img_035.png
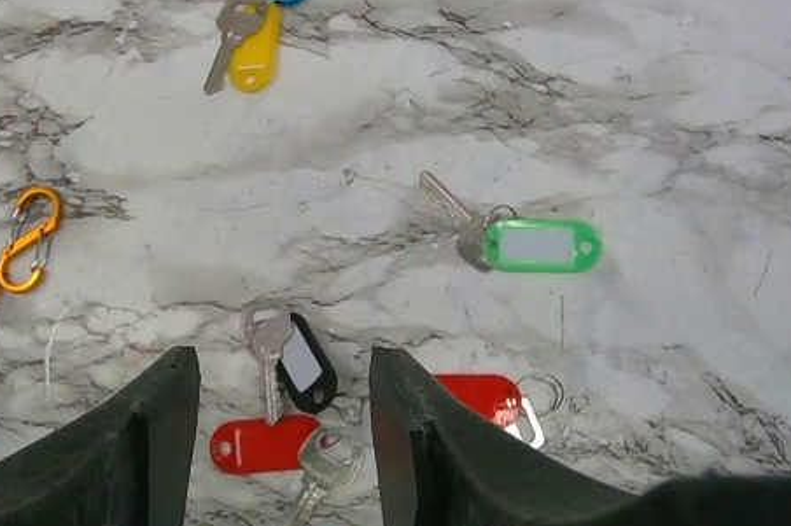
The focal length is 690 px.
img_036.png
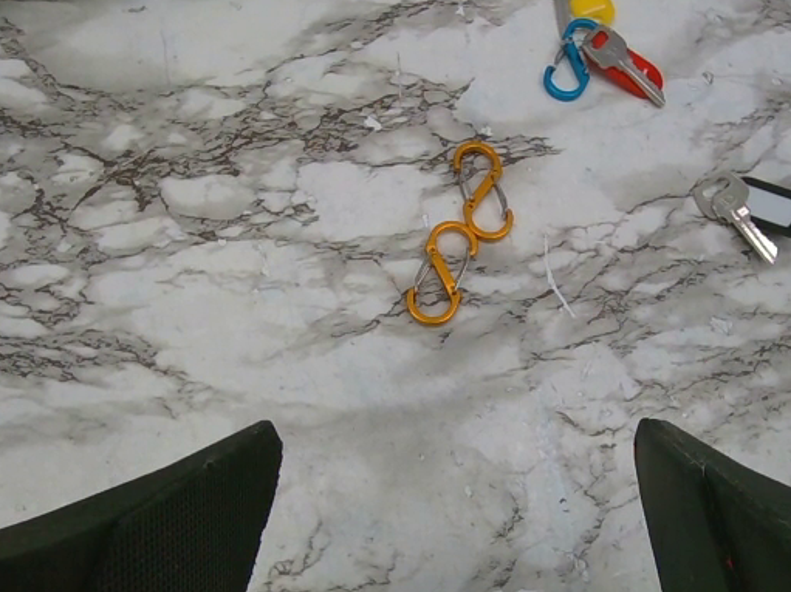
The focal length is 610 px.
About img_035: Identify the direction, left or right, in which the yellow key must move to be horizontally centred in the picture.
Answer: Right
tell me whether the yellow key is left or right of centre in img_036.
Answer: Right
